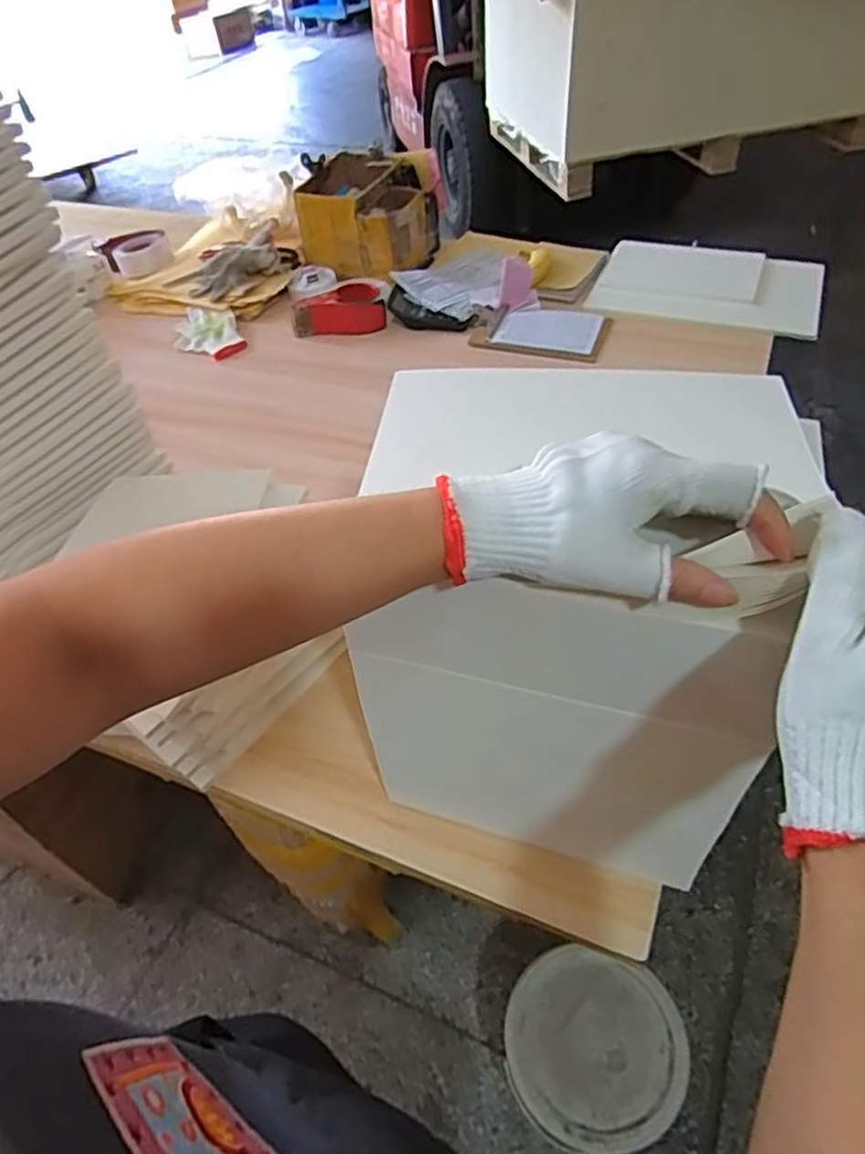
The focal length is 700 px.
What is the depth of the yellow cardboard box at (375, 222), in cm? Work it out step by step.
Opposite edges: (295, 213), (438, 213)
True size ≈ 27.7 cm
Size in the image = 438 - 295 = 143 px
Distance from the camera = focal length · true size / size in the image = 700 · 27.7 / 143 = 135.6 cm
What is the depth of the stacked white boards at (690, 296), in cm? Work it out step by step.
Opposite edges: (600, 272), (822, 304)
True size ≈ 39.4 cm
Size in the image = √((822 - 600)² + (304 - 272)²) = 224 px
Distance from the camera = focal length · true size / size in the image = 700 · 39.4 / 224 = 123.1 cm
